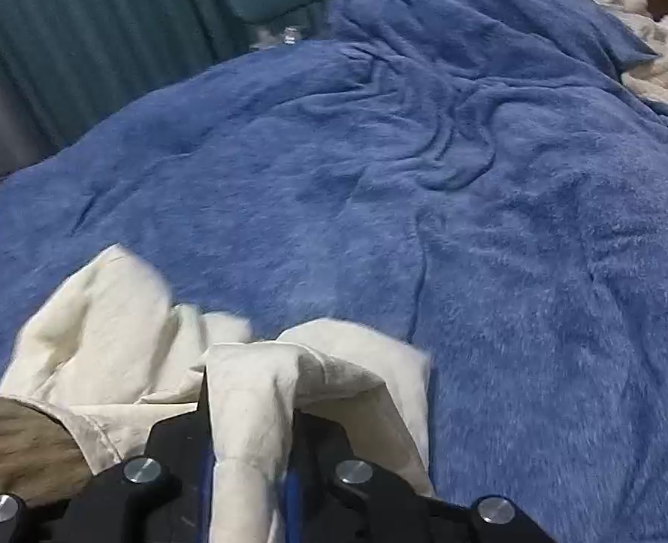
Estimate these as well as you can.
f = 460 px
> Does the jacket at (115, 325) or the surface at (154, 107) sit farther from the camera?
surface at (154, 107)
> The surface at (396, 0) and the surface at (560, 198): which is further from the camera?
surface at (396, 0)
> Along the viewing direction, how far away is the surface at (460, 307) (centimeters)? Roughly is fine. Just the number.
45
